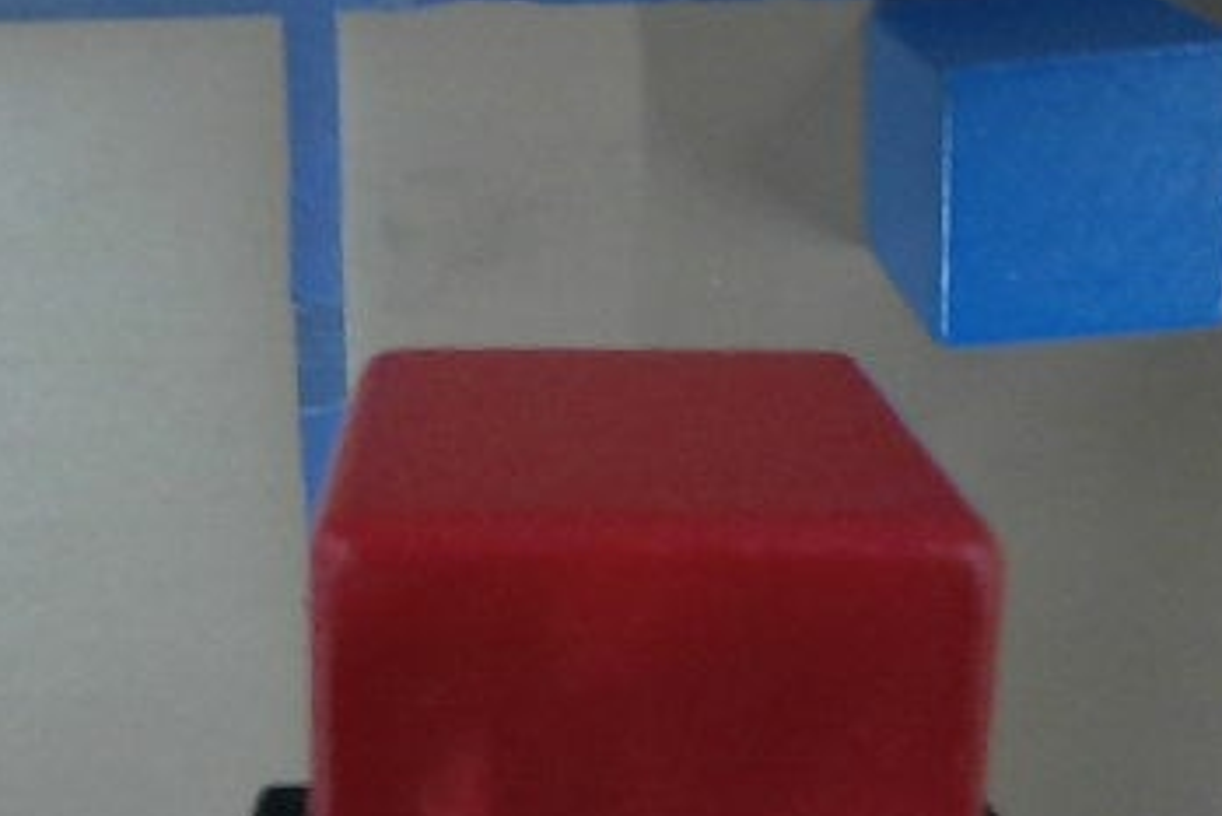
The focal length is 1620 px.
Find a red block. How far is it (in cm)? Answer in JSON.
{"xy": [660, 611], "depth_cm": 11.4}
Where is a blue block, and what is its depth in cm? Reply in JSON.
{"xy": [1055, 131], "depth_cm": 25.6}
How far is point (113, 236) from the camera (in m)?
0.309
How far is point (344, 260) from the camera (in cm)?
31.3
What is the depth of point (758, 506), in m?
0.118
